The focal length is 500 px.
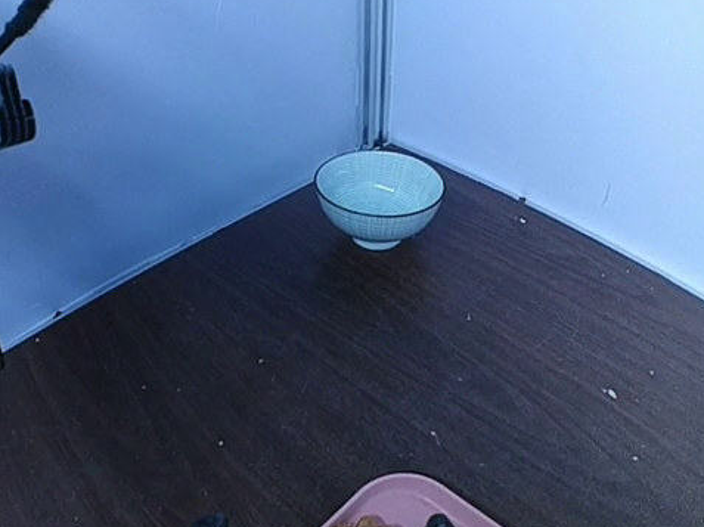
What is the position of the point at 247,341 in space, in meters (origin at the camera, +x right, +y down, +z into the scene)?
(-0.077, 0.058, 0.362)

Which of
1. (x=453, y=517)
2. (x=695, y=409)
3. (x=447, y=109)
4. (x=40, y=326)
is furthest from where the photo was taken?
(x=447, y=109)

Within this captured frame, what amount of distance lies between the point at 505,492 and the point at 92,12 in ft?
1.502

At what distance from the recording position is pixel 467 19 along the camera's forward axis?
1.614ft

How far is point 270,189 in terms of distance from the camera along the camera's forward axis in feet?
1.846

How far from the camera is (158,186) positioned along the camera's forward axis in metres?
0.450

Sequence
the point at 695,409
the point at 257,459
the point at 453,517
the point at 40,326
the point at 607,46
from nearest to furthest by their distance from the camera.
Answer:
the point at 453,517 < the point at 257,459 < the point at 695,409 < the point at 40,326 < the point at 607,46

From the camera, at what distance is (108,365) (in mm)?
335

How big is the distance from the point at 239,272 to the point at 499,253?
0.773 ft

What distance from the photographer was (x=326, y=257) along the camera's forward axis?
441mm

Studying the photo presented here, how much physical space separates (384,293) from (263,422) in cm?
15.1

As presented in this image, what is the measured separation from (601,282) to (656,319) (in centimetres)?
6.3

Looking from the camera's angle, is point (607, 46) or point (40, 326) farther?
point (607, 46)

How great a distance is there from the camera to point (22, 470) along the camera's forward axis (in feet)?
0.853

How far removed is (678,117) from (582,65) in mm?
106

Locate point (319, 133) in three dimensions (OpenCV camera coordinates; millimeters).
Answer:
(-38, -155, 584)

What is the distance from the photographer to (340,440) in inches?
11.86

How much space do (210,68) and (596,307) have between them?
412 millimetres

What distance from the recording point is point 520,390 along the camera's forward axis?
33.4cm

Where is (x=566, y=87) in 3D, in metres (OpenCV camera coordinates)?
(0.218, -0.176, 0.455)

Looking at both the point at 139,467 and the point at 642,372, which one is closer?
the point at 139,467

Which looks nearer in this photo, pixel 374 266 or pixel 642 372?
pixel 642 372

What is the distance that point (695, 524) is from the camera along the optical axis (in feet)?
0.801
